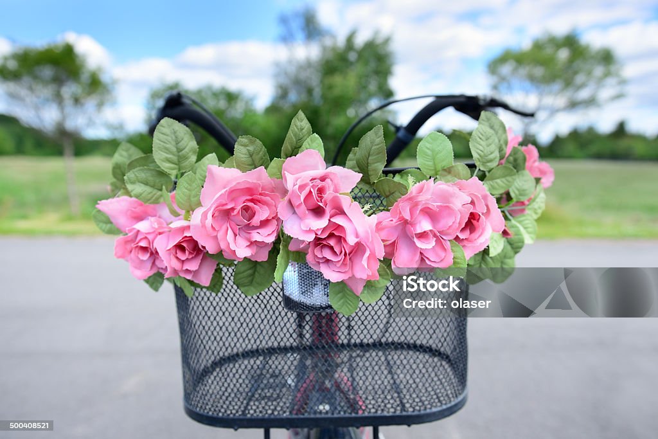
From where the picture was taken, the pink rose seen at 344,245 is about 80.6 centimetres away.
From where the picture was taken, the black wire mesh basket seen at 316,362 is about 94.8 centimetres away.
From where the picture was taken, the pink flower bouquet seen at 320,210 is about 81.2 centimetres away.
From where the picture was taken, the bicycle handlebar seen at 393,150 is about 105.5 centimetres away.
